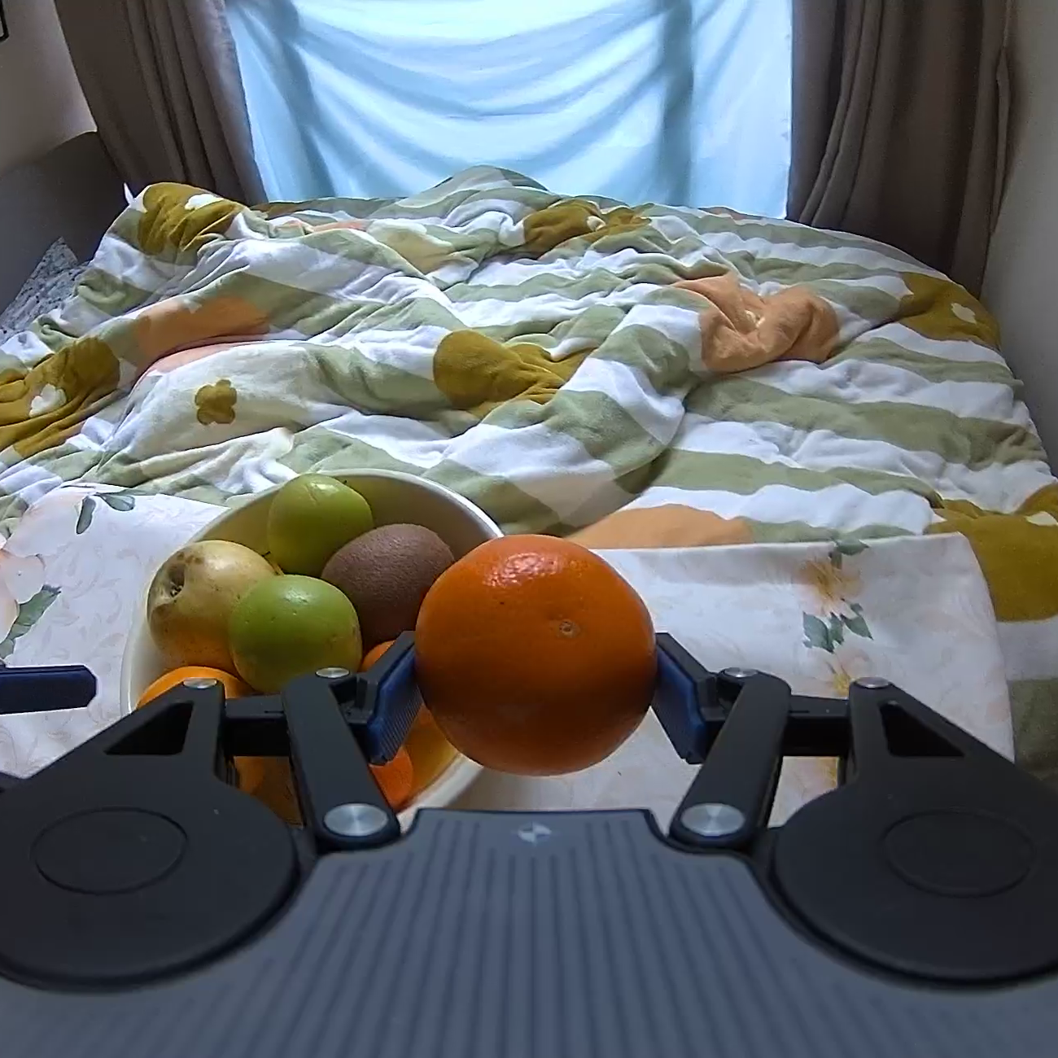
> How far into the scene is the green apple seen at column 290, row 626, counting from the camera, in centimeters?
Roughly 21 centimeters.
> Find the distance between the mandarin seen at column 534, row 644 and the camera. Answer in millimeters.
Maybe 113 millimeters.
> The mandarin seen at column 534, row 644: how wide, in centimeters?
Around 5 centimeters, I'd say.
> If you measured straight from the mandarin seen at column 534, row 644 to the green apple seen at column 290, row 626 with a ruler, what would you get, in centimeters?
That's roughly 13 centimeters.
